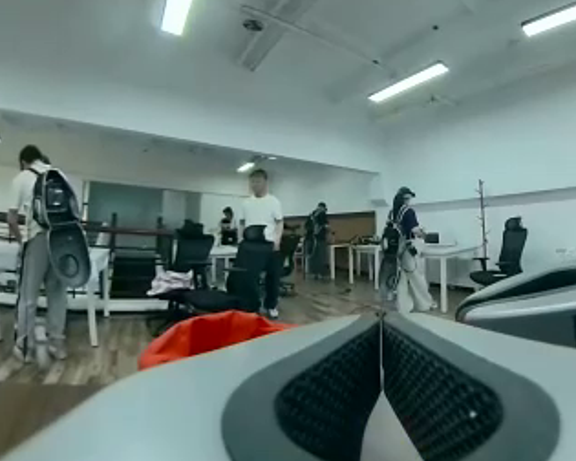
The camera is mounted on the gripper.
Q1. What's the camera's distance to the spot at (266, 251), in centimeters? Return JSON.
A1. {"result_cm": 275.1}

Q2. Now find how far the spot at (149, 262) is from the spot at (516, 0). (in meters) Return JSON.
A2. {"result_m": 6.804}

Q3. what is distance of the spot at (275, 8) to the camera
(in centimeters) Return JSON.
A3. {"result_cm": 243.9}

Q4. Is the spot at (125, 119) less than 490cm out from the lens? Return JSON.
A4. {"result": true}

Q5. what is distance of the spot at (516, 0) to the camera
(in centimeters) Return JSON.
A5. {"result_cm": 149.9}

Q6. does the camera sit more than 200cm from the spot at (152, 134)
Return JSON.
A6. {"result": true}

